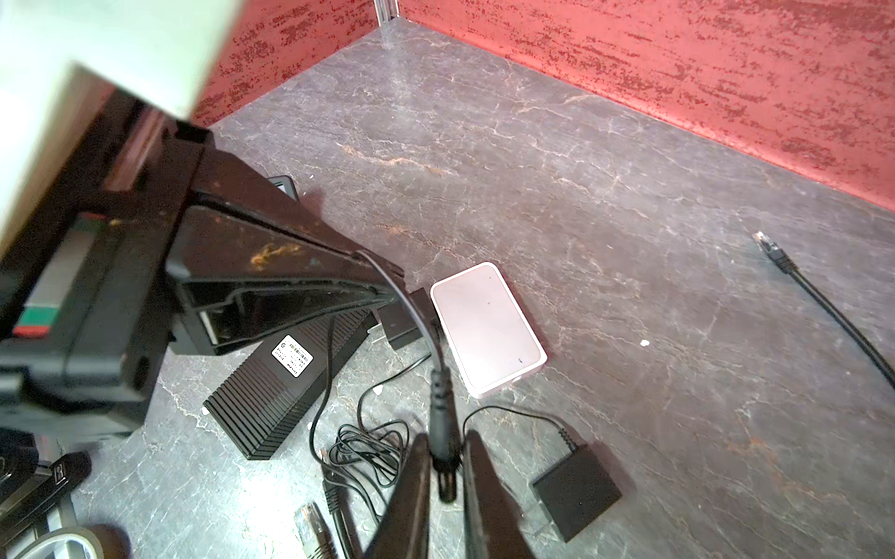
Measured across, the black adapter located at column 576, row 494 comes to 5 cm.
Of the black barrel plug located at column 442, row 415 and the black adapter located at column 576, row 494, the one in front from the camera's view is the black barrel plug.
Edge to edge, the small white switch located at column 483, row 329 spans 7 cm.
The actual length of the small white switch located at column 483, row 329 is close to 10 cm.
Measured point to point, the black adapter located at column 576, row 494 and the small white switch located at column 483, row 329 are 13 cm apart.
